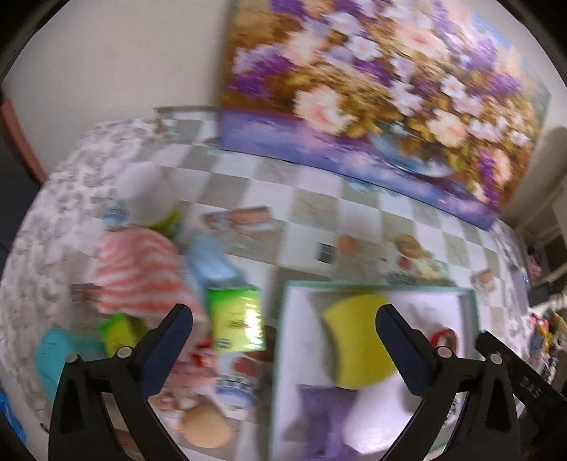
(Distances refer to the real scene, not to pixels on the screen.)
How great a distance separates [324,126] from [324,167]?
0.07m

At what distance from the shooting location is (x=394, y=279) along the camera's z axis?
10.16 inches

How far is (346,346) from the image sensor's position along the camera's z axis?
0.18m

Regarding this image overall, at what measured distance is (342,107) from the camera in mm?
256

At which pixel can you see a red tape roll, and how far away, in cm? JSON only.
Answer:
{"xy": [443, 335], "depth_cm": 21.1}

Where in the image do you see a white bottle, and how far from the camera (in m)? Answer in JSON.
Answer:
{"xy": [142, 195], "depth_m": 0.282}

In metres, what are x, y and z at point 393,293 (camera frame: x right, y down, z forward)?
(0.138, 0.062, 0.241)

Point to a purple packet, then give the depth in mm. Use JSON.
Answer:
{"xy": [326, 415], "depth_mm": 159}

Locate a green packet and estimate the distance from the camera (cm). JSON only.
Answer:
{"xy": [236, 319], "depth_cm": 19.0}

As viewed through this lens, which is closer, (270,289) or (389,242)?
(270,289)

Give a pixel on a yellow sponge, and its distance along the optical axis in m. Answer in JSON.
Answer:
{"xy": [358, 340], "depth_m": 0.186}

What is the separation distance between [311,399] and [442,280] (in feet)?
0.82

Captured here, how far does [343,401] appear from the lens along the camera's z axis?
0.532ft

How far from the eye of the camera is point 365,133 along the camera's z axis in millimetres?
276

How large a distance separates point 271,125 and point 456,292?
1.239 feet

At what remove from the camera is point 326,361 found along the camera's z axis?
20.5cm

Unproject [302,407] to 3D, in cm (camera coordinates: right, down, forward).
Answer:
(2.1, 17.1, 18.0)

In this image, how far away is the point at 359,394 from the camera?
188 millimetres

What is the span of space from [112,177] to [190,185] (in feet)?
0.58

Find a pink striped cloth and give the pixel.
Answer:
[138, 270]

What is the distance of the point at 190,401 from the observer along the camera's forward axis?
155 millimetres

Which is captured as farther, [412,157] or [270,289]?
[412,157]

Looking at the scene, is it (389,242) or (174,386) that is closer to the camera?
(174,386)
